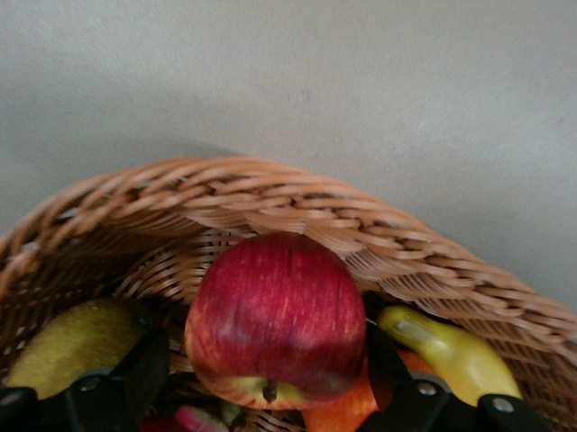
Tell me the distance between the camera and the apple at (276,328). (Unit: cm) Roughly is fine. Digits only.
11
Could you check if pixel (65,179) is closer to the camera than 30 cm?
Yes.
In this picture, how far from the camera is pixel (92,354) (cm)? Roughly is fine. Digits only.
13
